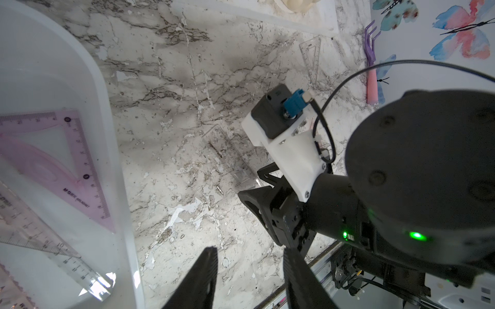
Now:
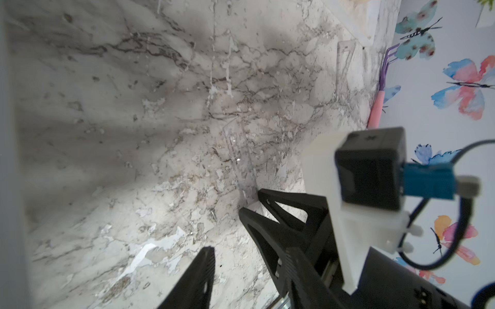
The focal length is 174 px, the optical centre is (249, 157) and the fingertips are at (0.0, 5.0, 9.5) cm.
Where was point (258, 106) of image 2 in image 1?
[237, 110]
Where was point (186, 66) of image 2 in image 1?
[180, 98]
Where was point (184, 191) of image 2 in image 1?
[195, 173]
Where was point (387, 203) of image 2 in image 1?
[284, 126]
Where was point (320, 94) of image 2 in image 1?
[293, 87]
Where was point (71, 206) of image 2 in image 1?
[135, 183]
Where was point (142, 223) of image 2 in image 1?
[172, 194]
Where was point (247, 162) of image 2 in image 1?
[237, 150]
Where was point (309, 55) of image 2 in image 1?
[272, 63]
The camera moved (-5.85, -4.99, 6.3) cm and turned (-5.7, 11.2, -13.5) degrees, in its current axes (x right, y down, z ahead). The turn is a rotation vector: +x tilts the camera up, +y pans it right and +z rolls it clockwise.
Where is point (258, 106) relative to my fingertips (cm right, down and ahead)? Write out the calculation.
Match in image 1: (237, 110)
Lens distortion: small
Corrected for the turn = (237, 110) rotated by (5.7, -11.2, 13.5) degrees = (216, 84)
Disparity in x = 216 - 258 = -42 px
Pixels from centre = 216 - 249 = -33 px
Depth = (focal length × move right - pixels from centre × move ahead) / disparity = (174 × (-5.85) - (-33) × 6.3) / (-42) = (-1017.9 - (-207.9)) / (-42) = -810 / (-42) = 19.3 cm
Right of the camera ≈ 1.1 cm
Down from the camera ≈ -5.3 cm
From the fingertips = (right, down, depth) - fingertips = (1.1, -5.3, 19.3) - (0.0, 5.0, 9.5) = (1.1, -10.3, 9.8) cm
Between the fingers? no
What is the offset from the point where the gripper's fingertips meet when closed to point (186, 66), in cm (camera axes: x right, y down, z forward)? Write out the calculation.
Match in image 1: (180, 98)
Lens distortion: small
Corrected for the turn = (180, 98) rotated by (5.7, -11.2, 13.5) degrees = (154, 50)
Disparity in x = 154 - 186 = -32 px
Pixels from centre = 154 - 249 = -95 px
Depth = (focal length × move right - pixels from centre × move ahead) / disparity = (174 × (-5.85) - (-95) × 6.3) / (-32) = (-1017.9 - (-598.5)) / (-32) = -419.4 / (-32) = 13.1 cm
Right of the camera ≈ -4.8 cm
Down from the camera ≈ -6.5 cm
From the fingertips = (right, down, depth) - fingertips = (-4.8, -6.5, 13.1) - (0.0, 5.0, 9.5) = (-4.8, -11.5, 3.6) cm
Between the fingers? no
